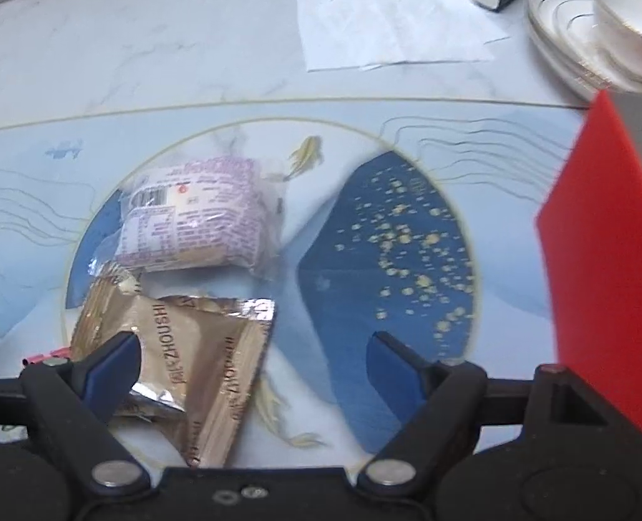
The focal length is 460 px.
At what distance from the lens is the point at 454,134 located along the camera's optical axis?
12.55 inches

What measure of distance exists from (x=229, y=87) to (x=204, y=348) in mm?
228

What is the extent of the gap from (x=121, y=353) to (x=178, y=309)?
0.113m

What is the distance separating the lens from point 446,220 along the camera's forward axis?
0.920ft

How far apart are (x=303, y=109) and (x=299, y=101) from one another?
10 millimetres

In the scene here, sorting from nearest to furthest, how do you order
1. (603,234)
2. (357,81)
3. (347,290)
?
(603,234) < (347,290) < (357,81)

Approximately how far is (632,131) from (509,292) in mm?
116

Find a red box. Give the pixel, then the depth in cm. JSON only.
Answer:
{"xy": [627, 305], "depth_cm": 16.7}

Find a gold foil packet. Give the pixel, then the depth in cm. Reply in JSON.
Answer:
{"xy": [190, 366], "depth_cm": 20.6}

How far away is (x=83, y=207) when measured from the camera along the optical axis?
29.3 cm

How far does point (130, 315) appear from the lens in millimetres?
210

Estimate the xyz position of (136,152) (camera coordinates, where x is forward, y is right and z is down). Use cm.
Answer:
(31.8, -13.5, -7.9)

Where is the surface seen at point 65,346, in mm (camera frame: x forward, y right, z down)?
(240, -148, 53)

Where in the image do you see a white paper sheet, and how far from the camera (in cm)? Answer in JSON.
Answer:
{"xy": [390, 23], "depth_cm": 38.9}

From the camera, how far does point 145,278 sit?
258 millimetres

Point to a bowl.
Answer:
(639, 42)

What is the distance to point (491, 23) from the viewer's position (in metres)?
0.395

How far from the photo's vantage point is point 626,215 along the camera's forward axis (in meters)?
0.170

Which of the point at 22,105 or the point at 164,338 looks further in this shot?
the point at 22,105

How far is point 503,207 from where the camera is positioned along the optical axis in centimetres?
28.5

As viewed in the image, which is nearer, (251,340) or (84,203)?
(251,340)
